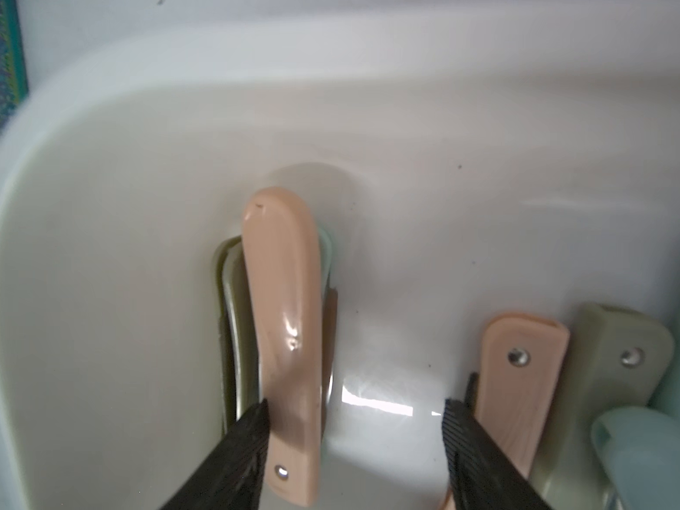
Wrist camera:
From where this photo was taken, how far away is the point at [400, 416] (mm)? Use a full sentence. The point at [400, 416] lies at roughly 108 millimetres from the camera.
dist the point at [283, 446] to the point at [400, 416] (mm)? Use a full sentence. The distance from the point at [283, 446] to the point at [400, 416] is 42 millimetres.
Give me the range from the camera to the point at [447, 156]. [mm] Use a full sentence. The z-distance from the camera to the point at [447, 156] is 87 millimetres.
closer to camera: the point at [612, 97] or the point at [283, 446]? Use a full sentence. Depth-wise, of the point at [612, 97] and the point at [283, 446], the nearer is the point at [612, 97].
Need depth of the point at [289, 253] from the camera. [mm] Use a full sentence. From the viewpoint of this photo, the point at [289, 253] is 79 millimetres away.
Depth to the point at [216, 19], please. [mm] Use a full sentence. The distance between the lens and the point at [216, 19] is 98 millimetres.
